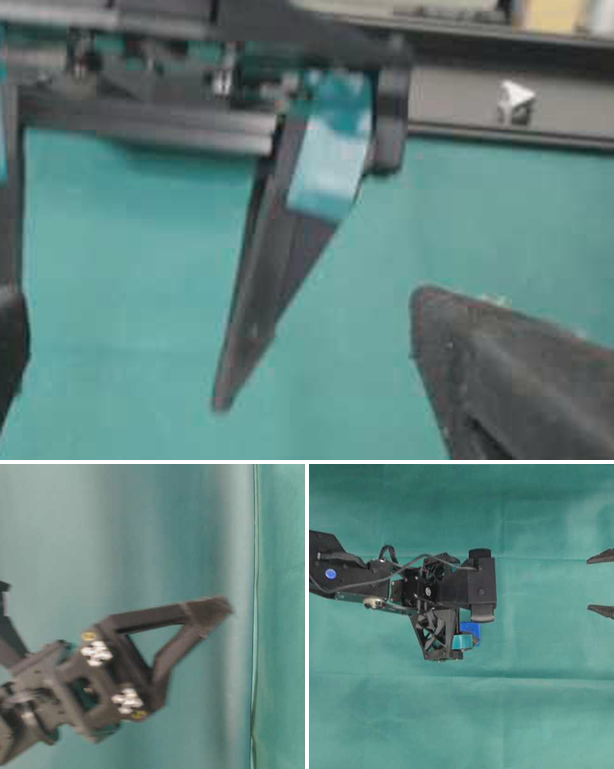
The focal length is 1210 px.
sensor-to-black frame rail at (540,111) distance (centimetres)	85.2
Euclidean distance the point at (281,330) to the black frame rail at (540,111) (centimetres)	32.4
farther from lens, the point at (357,459) or the point at (476,390)	point at (357,459)
depth to the point at (205,423) (centimetres)	55.0
point-to-point distance the point at (476,390)–the point at (538,39) (centimetres)	80.8
